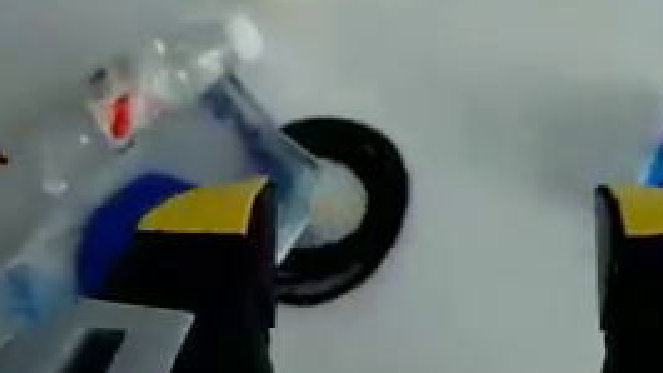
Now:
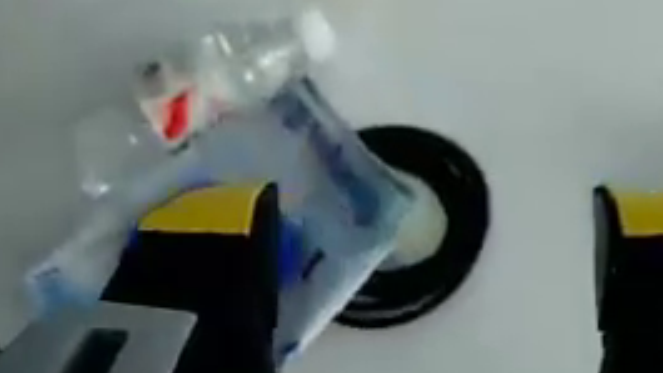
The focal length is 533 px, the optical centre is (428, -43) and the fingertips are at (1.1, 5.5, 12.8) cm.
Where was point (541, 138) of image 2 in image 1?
[459, 120]
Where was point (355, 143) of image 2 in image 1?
[277, 131]
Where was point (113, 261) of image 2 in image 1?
[75, 255]
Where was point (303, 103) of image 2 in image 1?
[229, 97]
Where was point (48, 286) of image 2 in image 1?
[16, 280]
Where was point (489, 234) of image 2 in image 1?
[409, 212]
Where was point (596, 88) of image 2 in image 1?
[512, 72]
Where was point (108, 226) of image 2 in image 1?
[67, 221]
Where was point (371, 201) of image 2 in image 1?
[286, 180]
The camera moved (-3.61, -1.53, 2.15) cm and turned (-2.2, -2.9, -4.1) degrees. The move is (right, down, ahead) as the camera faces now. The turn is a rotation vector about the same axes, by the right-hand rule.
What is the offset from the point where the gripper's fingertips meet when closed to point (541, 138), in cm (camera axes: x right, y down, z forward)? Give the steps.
Match in image 1: (459, 120)
Lens distortion: too large to triangulate
Estimated depth ≈ 27.8 cm
Right of the camera ≈ 6.3 cm
Down from the camera ≈ 10.0 cm
Offset = (right, down, depth) − fingertips = (6.3, 10.0, 27.8) − (1.1, 5.5, 12.8) = (5.2, 4.5, 15.0) cm
If I closed now, would that point be between the fingertips? no
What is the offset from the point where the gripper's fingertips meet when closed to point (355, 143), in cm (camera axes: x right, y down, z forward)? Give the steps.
Match in image 1: (277, 131)
Lens distortion: too large to triangulate
Estimated depth ≈ 21.9 cm
Right of the camera ≈ -3.1 cm
Down from the camera ≈ 8.0 cm
Offset = (right, down, depth) − fingertips = (-3.1, 8.0, 21.9) − (1.1, 5.5, 12.8) = (-4.2, 2.5, 9.1) cm
If I closed now, would that point be between the fingertips? no
